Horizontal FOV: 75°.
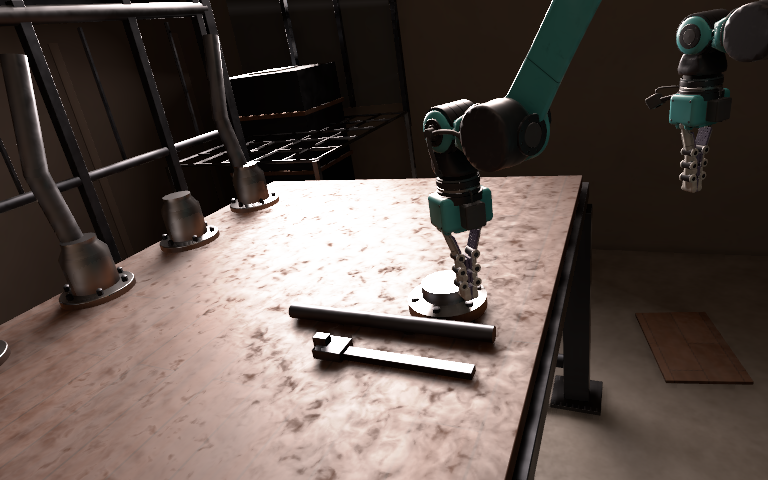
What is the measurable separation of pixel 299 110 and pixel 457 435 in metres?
2.483

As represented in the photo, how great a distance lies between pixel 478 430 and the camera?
717mm

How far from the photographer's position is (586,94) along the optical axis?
9.111 feet

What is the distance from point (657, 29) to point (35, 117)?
2.697 meters

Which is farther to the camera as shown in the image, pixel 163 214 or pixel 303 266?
pixel 163 214

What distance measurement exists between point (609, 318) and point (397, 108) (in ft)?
5.904

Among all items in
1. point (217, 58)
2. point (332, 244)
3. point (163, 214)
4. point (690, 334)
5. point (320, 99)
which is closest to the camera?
point (332, 244)

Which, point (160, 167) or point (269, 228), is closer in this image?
point (269, 228)

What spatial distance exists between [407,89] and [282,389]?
2.633m

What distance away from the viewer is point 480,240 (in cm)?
132.7

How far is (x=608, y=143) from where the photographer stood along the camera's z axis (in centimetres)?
283.3

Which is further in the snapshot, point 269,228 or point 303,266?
point 269,228

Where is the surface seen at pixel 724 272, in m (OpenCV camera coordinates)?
(1.804, 0.172, 2.650)

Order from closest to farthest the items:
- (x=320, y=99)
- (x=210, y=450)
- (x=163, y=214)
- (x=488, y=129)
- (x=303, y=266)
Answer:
(x=488, y=129)
(x=210, y=450)
(x=303, y=266)
(x=163, y=214)
(x=320, y=99)

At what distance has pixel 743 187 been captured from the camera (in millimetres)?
2654

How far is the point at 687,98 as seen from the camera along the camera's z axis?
839 mm

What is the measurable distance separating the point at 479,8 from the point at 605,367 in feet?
6.607

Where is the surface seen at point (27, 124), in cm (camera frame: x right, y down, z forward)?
(-87.7, -28.4, 123.0)

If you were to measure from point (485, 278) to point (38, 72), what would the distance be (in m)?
1.449

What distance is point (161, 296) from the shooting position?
4.243 ft

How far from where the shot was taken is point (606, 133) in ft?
9.240

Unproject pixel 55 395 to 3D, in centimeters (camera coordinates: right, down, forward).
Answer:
(-62.4, 29.6, 95.1)

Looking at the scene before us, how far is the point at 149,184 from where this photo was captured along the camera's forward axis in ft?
10.406
